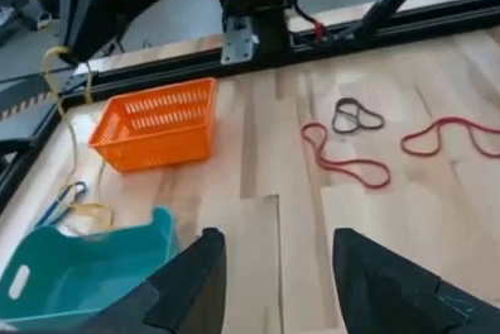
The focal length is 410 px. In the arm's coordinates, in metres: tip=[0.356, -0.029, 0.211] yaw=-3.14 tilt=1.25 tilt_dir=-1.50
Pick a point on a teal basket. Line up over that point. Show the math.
Teal basket: pixel (81, 271)
Going straight down, the gripper lands: below the picture
Error right in the picture ≈ -0.224 m
Error up in the picture ≈ 0.184 m
Picture right, in the arm's axes = (cos(yaw), sin(yaw)) = (cos(-3.14), sin(-3.14)) = (-1.000, -0.002)
Picture up, in the arm's axes = (-sin(yaw), cos(yaw)) = (0.002, -1.000)
Move = error right × picture right + error up × picture up = -0.224 × (-1.000, -0.002) + 0.184 × (0.002, -1.000) = (0.224, -0.184) m
New position = tip + move = (0.356, -0.029) + (0.224, -0.184) = (0.580, -0.213) m
Length of the move = √(0.224² + (-0.184)²) = 0.290 m
Lined up to begin with (within 0.02 m)? 0.290 ≥ 0.02, so no
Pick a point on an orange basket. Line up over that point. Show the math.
Orange basket: pixel (177, 142)
Going straight down, the gripper lands: below the picture
Error right in the picture ≈ -0.128 m
Error up in the picture ≈ 0.326 m
Picture right, in the arm's axes = (cos(yaw), sin(yaw)) = (cos(-3.14), sin(-3.14)) = (-1.000, -0.002)
Picture up, in the arm's axes = (-sin(yaw), cos(yaw)) = (0.002, -1.000)
Move = error right × picture right + error up × picture up = -0.128 × (-1.000, -0.002) + 0.326 × (0.002, -1.000) = (0.129, -0.326) m
New position = tip + move = (0.356, -0.029) + (0.129, -0.326) = (0.485, -0.355) m
Length of the move = √(0.129² + (-0.326)²) = 0.351 m
Lined up to begin with (within 0.02 m)? 0.351 ≥ 0.02, so no
